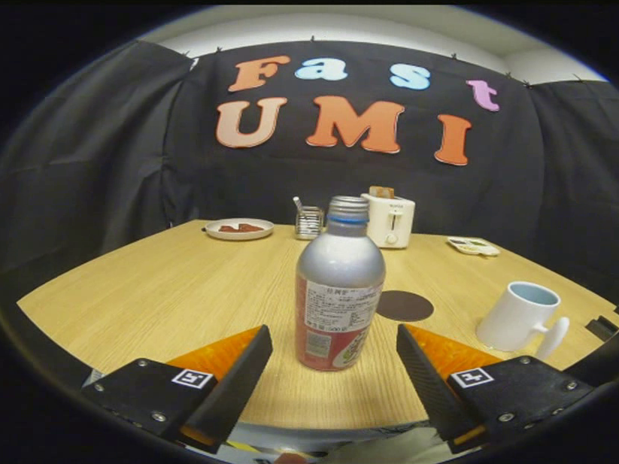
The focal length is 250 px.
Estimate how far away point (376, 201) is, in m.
0.567
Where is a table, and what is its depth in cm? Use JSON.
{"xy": [156, 295], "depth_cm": 28.6}
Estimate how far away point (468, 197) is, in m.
0.735
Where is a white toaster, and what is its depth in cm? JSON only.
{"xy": [388, 219], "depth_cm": 57.0}
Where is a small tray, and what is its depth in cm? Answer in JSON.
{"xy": [473, 245], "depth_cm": 64.8}
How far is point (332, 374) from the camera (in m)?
0.187
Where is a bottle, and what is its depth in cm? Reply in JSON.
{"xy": [338, 288], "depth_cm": 15.0}
